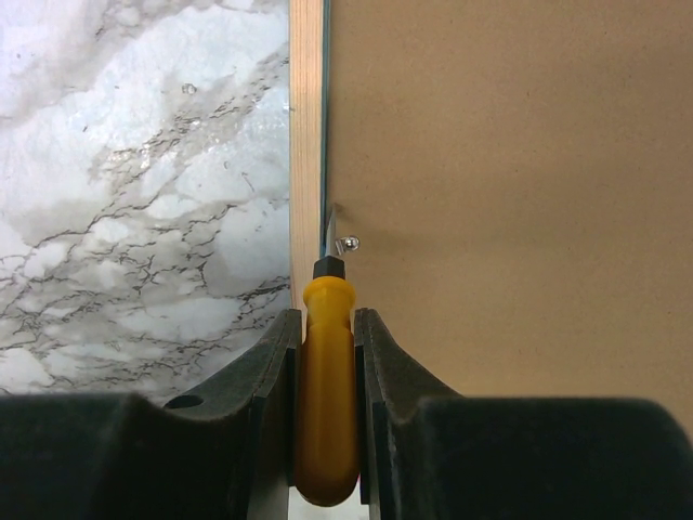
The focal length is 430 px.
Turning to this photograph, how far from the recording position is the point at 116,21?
0.650ft

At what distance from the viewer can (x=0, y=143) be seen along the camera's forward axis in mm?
223

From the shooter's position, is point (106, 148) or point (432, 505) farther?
point (106, 148)

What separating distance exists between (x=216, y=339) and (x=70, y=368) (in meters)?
0.101

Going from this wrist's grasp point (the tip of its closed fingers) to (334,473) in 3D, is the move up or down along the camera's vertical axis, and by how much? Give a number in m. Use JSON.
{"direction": "down", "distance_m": 0.025}

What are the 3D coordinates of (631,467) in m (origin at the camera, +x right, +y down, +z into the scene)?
(0.020, 0.015, 0.030)

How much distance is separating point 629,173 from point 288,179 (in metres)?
0.157

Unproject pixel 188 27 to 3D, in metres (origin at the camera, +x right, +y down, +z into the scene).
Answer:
(-0.075, -0.109, 0.196)

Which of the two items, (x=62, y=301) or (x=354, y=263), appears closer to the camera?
(x=354, y=263)

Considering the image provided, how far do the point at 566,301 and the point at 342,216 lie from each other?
0.118m

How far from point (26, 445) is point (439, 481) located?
0.031 meters

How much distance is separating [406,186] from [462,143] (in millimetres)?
31

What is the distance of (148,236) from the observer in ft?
0.756

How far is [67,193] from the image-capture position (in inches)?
8.96

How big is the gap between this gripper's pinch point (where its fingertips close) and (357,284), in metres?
0.068

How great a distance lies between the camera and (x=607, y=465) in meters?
0.030

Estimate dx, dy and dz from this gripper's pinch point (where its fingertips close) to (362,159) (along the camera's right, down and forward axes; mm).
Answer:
(12, -67, 47)

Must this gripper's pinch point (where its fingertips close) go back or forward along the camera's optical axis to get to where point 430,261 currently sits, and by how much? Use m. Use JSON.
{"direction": "forward", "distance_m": 0.059}

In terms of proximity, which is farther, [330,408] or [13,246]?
[13,246]

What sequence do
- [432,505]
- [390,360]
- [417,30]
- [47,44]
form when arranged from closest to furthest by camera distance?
1. [432,505]
2. [390,360]
3. [417,30]
4. [47,44]

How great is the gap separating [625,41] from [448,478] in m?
0.206

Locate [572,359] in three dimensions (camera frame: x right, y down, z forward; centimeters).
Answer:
(11.5, 5.0, 21.7)

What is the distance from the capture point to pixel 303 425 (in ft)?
0.312

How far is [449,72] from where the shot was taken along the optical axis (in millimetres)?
182

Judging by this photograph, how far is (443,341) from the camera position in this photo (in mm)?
221

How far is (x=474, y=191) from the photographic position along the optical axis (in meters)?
0.196

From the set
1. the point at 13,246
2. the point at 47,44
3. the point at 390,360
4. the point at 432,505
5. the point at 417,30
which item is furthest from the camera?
the point at 13,246
